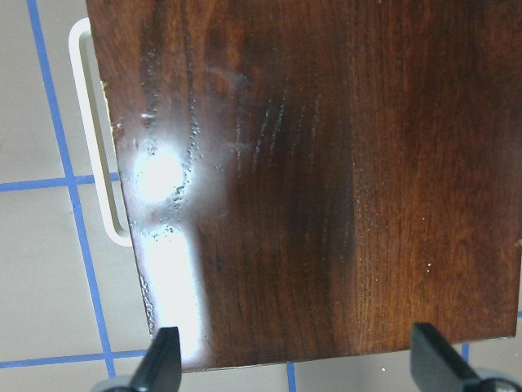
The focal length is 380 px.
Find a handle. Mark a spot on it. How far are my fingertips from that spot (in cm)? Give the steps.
Where the fingertips would meet: pixel (292, 333), depth ≈ 16.0 cm
Handle: pixel (80, 32), depth ≈ 26.1 cm
Forward = object depth - fingertip depth = 26.1 - 16.0 = 10.1 cm
Right of the fingertips ≈ -13.9 cm
Down from the fingertips ≈ -17.2 cm
Total distance = √(forward² + right² + down²) = √(10.1² + (-13.9)² + (-17.2)²) = 24.3 cm
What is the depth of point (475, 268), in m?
0.259
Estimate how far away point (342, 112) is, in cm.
23.1
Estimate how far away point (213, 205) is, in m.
0.243
